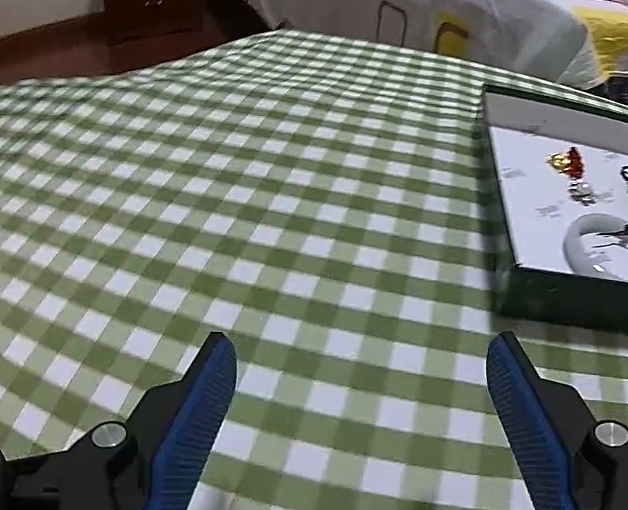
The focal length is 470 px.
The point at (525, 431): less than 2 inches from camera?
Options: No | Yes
No
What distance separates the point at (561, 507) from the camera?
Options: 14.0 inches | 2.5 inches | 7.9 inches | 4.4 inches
2.5 inches
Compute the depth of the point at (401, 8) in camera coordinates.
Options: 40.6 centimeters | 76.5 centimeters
76.5 centimeters
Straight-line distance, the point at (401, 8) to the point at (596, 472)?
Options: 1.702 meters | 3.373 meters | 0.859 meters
0.859 meters
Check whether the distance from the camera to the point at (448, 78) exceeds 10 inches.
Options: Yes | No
Yes
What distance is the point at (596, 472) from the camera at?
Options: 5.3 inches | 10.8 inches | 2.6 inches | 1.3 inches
2.6 inches
